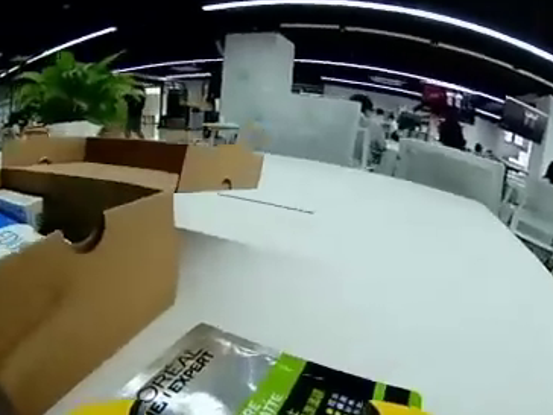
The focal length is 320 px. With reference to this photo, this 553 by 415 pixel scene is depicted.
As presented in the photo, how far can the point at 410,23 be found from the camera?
3745 millimetres

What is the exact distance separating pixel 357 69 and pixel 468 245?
529.9cm

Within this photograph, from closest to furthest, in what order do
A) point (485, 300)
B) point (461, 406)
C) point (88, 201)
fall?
point (461, 406), point (88, 201), point (485, 300)

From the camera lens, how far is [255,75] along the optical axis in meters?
5.35

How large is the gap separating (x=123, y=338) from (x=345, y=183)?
684mm

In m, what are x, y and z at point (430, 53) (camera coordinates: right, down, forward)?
(2.603, -2.657, 4.498)

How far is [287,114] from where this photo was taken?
1230 millimetres

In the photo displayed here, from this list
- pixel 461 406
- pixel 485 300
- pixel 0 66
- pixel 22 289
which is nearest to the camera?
pixel 22 289

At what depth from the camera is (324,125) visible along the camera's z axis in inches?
46.18

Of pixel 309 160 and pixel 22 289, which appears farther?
pixel 309 160

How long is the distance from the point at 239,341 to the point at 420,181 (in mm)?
1078

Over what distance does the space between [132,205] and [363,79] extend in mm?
5555

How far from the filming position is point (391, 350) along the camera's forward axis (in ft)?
0.69

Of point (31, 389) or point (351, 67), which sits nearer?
point (31, 389)

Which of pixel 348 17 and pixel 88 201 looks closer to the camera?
pixel 88 201

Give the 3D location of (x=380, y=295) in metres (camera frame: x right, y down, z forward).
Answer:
(0.100, 0.080, 0.285)

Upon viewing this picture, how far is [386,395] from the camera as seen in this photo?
0.536 ft

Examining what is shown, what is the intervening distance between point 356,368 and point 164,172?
31.0 centimetres

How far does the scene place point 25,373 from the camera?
0.10 meters

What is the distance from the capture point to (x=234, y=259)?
0.32 m

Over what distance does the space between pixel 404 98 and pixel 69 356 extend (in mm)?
5710

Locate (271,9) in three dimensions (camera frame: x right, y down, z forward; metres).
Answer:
(0.001, -2.973, 4.127)

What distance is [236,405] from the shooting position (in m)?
0.15
